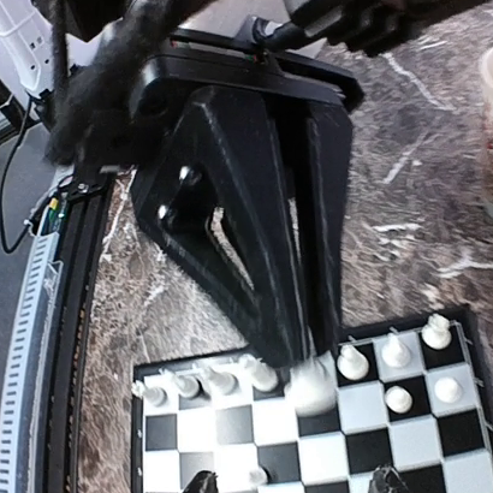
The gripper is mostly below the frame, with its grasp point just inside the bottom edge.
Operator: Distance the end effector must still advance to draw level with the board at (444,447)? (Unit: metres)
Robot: 0.113 m.
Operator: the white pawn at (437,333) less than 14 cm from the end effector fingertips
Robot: No.
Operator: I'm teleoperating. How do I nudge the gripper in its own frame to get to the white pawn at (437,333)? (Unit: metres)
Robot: 0.099 m right, 0.064 m down, 0.170 m forward.
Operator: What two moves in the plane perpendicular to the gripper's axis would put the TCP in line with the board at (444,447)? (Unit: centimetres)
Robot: 9.9 cm right, 11.8 cm down.
